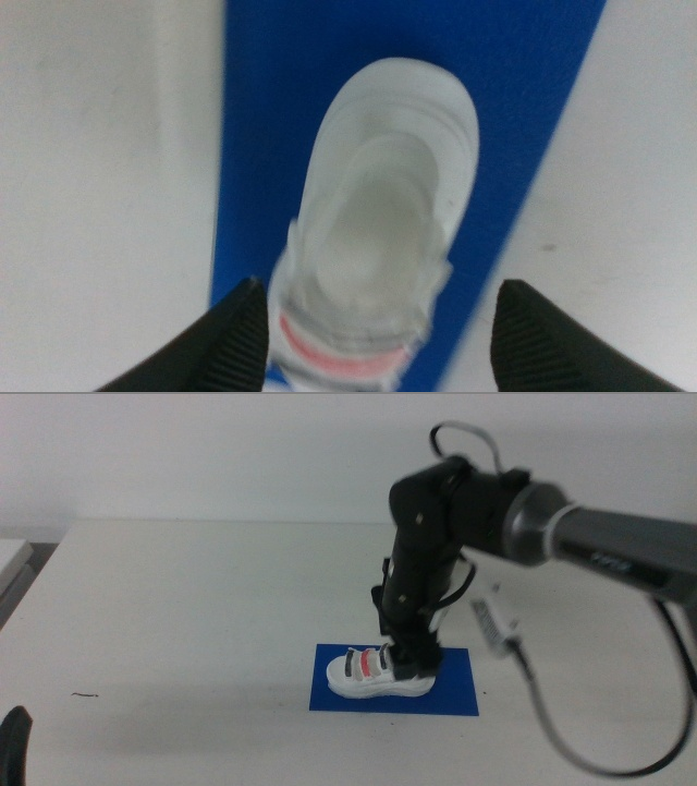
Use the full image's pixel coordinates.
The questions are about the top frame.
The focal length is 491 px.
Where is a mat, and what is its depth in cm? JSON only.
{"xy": [512, 98], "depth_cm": 14.7}
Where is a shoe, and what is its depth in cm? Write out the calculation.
Position in the image: (375, 261)
Opposite edges: (301, 207), (447, 253)
Size in pixels = sqrt((447 - 301)^2 + (253 - 207)^2) = 153 px
Actual size ≈ 5.3 cm
Depth = focal length * actual size / size in pixels = 491 * 5.3 / 153 = 17.0 cm
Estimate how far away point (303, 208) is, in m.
0.171
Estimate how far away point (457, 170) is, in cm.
15.6
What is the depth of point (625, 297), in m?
0.166
